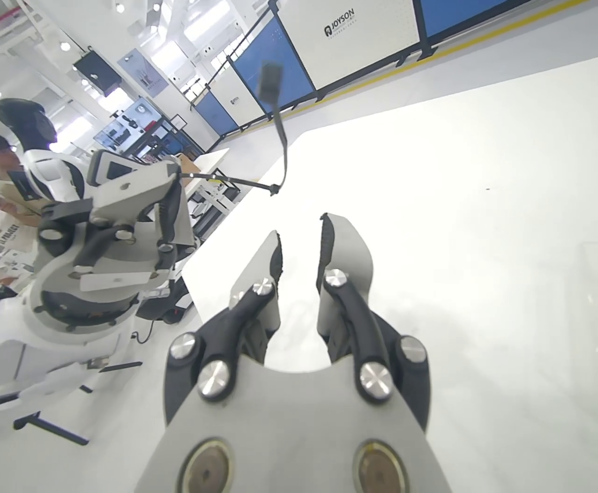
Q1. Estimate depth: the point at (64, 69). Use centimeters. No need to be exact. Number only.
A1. 349

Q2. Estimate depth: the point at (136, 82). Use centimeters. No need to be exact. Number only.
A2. 388

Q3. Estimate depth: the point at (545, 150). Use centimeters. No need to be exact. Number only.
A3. 23

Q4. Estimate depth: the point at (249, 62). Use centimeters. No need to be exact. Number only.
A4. 291

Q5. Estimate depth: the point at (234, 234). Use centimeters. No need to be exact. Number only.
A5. 52

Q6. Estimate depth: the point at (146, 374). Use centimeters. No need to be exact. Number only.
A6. 149

